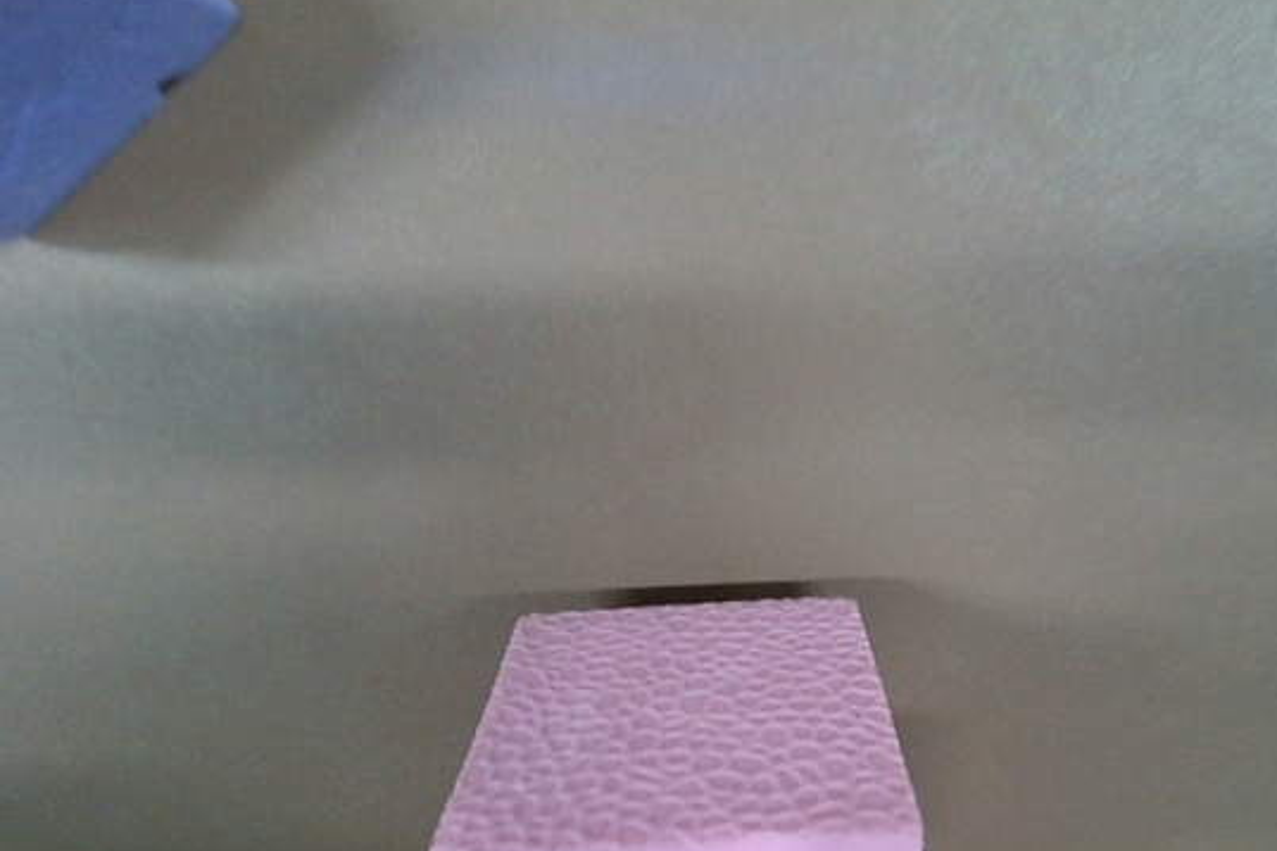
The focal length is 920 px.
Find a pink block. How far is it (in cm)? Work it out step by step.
Location: (678, 849)
Edges: (436, 834), (921, 834)
Apparent size = 921 - 436 = 485 px
True size ~ 5.6 cm
Distance from the camera = focal length * true size / apparent size = 920 * 5.6 / 485 = 10.6 cm
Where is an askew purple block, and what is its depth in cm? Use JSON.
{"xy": [112, 13], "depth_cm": 13.0}
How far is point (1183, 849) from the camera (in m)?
0.193
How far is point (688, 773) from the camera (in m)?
0.114
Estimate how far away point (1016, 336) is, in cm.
16.4
